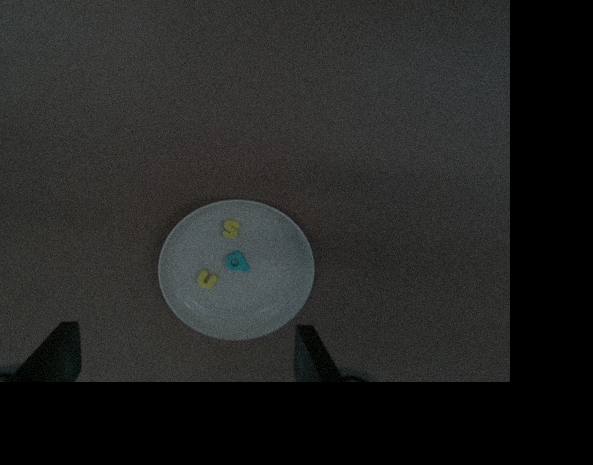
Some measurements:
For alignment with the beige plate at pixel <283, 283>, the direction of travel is right.
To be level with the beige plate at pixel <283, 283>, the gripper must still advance 313mm.
